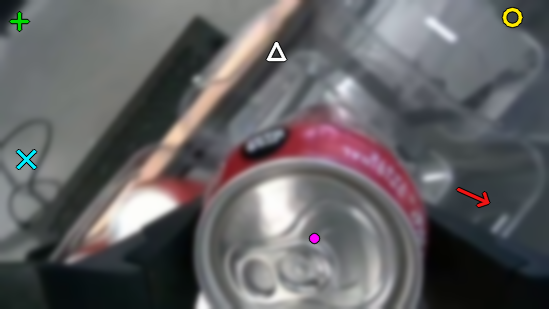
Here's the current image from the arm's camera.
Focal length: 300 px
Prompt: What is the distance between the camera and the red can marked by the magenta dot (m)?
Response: 0.079 meters

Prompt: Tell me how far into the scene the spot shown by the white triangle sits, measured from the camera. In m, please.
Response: 0.340 meters

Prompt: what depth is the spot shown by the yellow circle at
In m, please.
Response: 0.335 meters

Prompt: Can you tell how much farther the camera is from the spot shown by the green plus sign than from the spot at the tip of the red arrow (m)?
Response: 1.069 meters

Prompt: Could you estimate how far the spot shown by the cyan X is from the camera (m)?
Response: 1.279 meters

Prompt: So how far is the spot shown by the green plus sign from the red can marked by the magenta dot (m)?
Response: 1.797 meters

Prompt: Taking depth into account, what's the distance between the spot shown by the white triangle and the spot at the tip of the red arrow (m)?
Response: 0.261 meters

